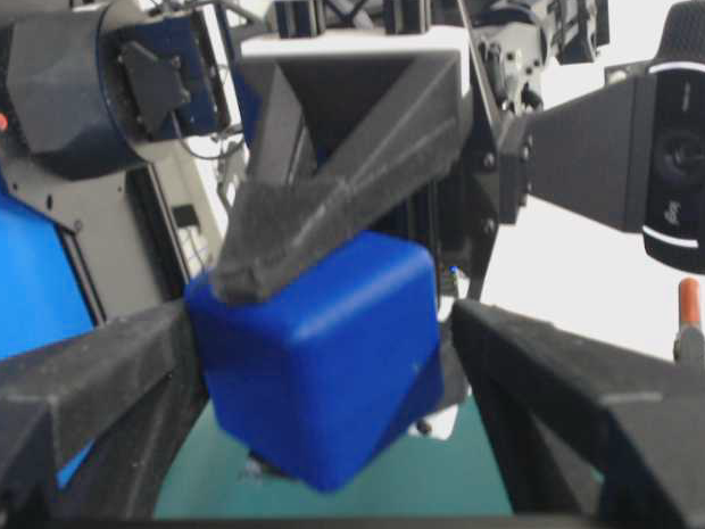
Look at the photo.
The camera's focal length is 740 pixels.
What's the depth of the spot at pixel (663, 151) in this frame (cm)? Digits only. 24.7
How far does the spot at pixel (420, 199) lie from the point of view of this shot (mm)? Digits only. 239
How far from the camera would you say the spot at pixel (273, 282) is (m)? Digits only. 0.141
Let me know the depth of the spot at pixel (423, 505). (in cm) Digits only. 64.4
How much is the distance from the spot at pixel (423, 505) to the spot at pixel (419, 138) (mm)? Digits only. 526
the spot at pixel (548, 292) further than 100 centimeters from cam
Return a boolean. true
